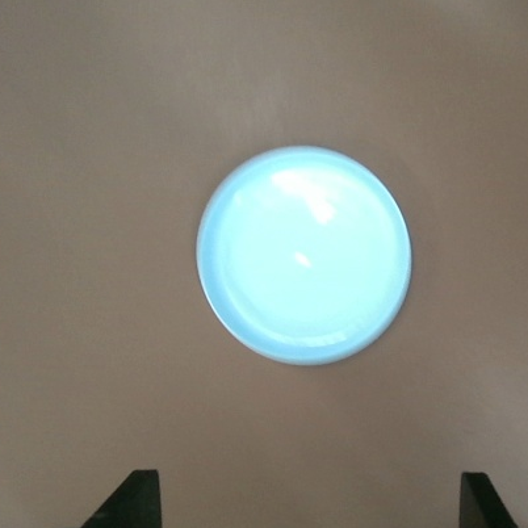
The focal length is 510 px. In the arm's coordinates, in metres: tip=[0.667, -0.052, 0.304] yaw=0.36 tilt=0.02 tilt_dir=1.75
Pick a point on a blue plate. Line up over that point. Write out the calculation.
Blue plate: pixel (304, 254)
Spot straight below the gripper: (329, 356)
Error right in the picture ≈ -0.021 m
Error up in the picture ≈ 0.091 m
Picture right, in the arm's axes = (cos(yaw), sin(yaw)) = (cos(0.36), sin(0.36)) = (0.936, 0.352)
Picture up, in the arm's axes = (-sin(yaw), cos(yaw)) = (-0.352, 0.936)
Move = error right × picture right + error up × picture up = -0.021 × (0.936, 0.352) + 0.091 × (-0.352, 0.936) = (-0.052, 0.078) m
Goal = tip + move = (0.667, -0.052) + (-0.052, 0.078) = (0.615, 0.026) m
Length of the move = √((-0.052)² + 0.078²) = 0.094 m
Lined up before the move (within 0.02 m)? 0.094 ≥ 0.02, so no
